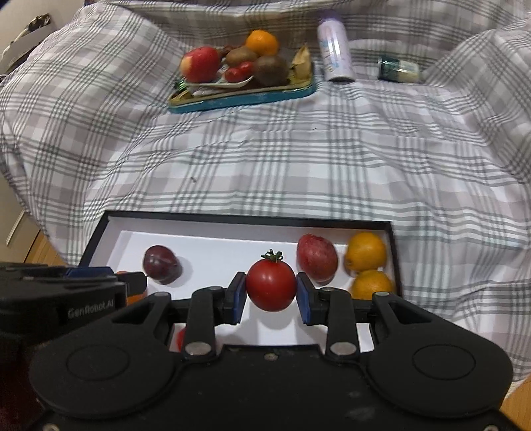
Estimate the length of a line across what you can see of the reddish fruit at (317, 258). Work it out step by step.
Actual size ≈ 4.0 cm
Edges: (296, 253), (338, 264)
Apparent size = √((338 - 296)² + (264 - 253)²) = 43 px
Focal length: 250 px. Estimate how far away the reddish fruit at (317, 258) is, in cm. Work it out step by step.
Distance from the camera = focal length × actual size / apparent size = 250 × 4.0 / 43 = 23.3 cm
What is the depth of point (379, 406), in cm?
3.7
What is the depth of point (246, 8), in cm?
41.7
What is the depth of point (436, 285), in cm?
21.6
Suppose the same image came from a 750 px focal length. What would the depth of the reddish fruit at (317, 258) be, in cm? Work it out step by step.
Distance from the camera = focal length × actual size / apparent size = 750 × 4.0 / 43 = 69.8 cm
